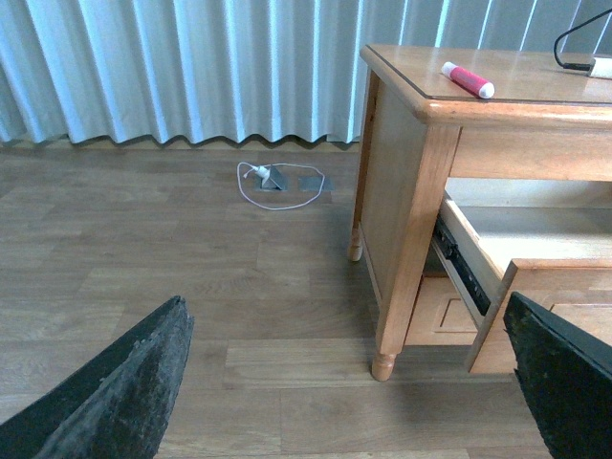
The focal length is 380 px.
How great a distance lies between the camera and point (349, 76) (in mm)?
1512

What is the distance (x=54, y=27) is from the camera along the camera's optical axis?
1357 mm

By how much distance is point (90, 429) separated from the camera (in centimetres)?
6.1

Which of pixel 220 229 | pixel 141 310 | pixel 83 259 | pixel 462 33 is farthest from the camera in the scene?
pixel 462 33

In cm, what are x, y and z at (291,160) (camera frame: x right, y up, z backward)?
(-5.9, 31.1, -158.5)

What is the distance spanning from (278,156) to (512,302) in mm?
1574

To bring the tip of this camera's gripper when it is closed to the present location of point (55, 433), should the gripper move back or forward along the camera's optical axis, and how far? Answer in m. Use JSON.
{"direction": "back", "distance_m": 0.045}

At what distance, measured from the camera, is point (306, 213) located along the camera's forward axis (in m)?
1.225

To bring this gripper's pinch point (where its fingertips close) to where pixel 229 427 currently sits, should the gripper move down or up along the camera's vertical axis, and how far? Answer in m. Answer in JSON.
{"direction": "down", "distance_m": 0.303}

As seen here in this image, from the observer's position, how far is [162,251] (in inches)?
40.89

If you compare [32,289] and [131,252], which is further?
[131,252]

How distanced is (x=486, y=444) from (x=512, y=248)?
329 millimetres

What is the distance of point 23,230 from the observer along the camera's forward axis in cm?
110.5

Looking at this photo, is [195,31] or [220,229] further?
[195,31]

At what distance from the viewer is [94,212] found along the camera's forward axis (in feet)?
3.943

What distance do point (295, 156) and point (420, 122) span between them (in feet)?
4.000

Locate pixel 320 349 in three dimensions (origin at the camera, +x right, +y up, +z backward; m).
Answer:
(0.031, -0.231, -0.772)

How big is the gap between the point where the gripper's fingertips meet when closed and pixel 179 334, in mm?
42

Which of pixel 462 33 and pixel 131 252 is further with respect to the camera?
pixel 462 33

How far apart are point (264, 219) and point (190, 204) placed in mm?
267

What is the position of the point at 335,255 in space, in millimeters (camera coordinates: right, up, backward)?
(80, -56, -1039)

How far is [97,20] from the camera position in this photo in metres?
1.358

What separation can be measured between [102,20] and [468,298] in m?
1.554

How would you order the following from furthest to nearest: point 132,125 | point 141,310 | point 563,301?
1. point 132,125
2. point 141,310
3. point 563,301

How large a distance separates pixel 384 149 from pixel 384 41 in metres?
0.988

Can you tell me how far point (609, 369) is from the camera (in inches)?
2.76

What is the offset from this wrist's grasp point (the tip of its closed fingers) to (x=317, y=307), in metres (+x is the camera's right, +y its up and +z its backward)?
(0.018, -0.147, -0.771)
